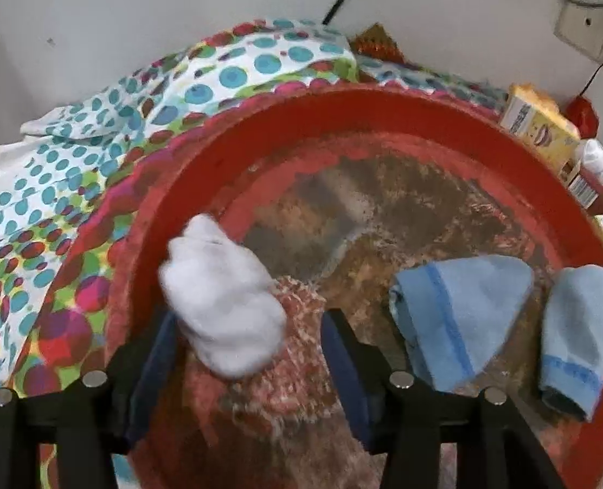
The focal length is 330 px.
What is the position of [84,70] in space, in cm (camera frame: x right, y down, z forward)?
(-34.5, -28.5, 40.2)

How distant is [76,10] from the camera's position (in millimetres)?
311

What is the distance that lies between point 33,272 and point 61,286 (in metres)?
0.136

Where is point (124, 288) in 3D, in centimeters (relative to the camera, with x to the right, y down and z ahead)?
(-6.9, 1.8, 11.7)

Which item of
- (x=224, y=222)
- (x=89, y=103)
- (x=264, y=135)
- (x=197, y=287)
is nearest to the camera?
(x=197, y=287)

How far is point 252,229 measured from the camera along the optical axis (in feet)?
0.612

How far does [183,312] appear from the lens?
123mm

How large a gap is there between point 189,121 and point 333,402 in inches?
8.47

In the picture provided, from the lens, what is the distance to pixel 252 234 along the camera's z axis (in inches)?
7.29

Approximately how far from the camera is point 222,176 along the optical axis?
19.0 cm

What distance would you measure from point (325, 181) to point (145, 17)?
0.359m

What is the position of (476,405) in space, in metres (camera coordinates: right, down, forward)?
(0.049, 0.043, 0.073)

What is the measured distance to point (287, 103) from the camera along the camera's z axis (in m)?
0.204

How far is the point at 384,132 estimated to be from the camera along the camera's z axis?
251mm

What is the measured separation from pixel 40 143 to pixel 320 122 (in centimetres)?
46.0

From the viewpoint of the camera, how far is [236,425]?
0.129 m

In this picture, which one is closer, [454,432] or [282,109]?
[454,432]

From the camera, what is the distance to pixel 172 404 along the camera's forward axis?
0.408 ft

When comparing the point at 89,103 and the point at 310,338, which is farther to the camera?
the point at 89,103

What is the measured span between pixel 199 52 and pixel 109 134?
7.83 inches

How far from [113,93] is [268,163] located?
0.357 meters

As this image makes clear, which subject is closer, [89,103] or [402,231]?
[402,231]

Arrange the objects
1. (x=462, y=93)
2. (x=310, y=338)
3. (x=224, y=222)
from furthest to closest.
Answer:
1. (x=462, y=93)
2. (x=224, y=222)
3. (x=310, y=338)
